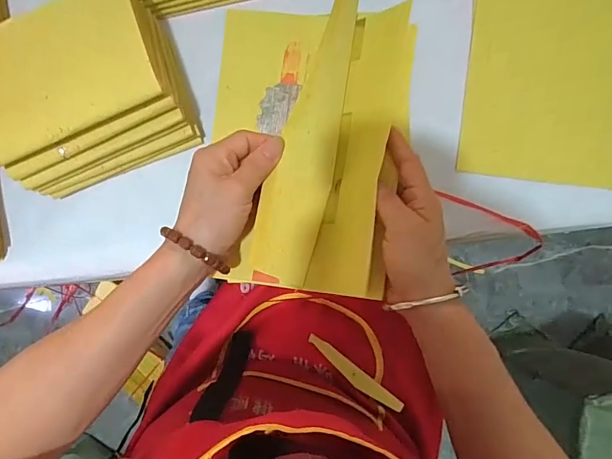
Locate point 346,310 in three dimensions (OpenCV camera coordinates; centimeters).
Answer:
(4.5, 9.4, 48.0)

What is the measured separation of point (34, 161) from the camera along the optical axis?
34.5 centimetres

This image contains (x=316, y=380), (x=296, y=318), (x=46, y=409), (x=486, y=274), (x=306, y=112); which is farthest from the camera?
(x=486, y=274)

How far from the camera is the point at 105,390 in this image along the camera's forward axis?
0.27m

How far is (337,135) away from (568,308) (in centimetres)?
128.4

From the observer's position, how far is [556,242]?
1295mm

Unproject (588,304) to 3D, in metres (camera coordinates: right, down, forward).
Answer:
(0.827, 0.226, 1.311)

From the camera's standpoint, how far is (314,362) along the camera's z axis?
1.514 feet

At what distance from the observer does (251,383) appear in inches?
16.10

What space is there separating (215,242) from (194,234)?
0.049ft

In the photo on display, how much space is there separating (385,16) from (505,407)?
30.7cm

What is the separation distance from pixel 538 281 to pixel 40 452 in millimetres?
1354

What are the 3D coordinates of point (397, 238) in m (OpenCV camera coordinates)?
(0.062, 0.007, 0.298)

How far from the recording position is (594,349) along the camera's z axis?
1327 millimetres

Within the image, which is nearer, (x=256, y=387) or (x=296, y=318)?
(x=256, y=387)

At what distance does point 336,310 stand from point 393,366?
0.09 metres

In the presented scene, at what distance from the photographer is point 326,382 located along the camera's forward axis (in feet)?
1.47

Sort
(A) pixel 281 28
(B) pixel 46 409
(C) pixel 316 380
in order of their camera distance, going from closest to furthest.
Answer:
(B) pixel 46 409
(A) pixel 281 28
(C) pixel 316 380

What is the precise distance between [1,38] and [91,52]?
80 mm

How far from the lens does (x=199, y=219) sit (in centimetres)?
28.0

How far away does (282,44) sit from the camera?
37.5 centimetres

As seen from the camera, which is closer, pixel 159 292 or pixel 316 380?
pixel 159 292
